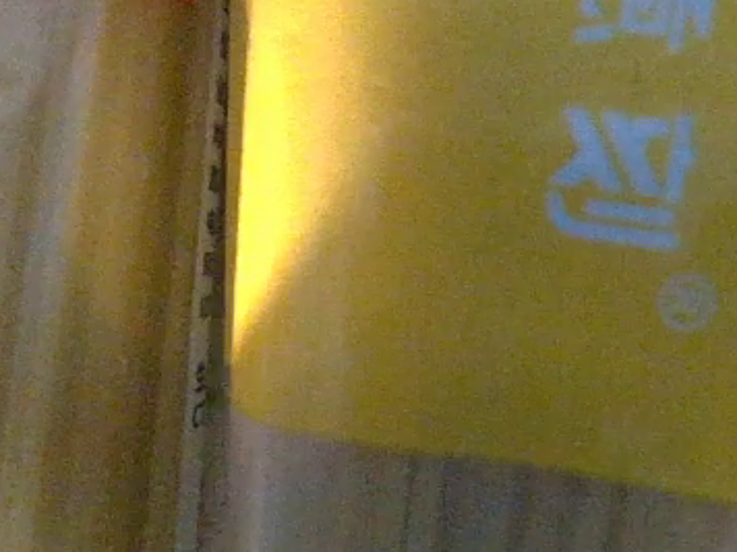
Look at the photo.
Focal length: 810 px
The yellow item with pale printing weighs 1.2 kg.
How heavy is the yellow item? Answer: 1.2 kg
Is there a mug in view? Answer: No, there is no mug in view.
Straight-line distance, the point located at [597, 226] to the spot at pixel [25, 391], in centimetres? Answer: 5 centimetres.
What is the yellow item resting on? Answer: A wood-grain surface
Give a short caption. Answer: Close-up with upside-down printed lettering
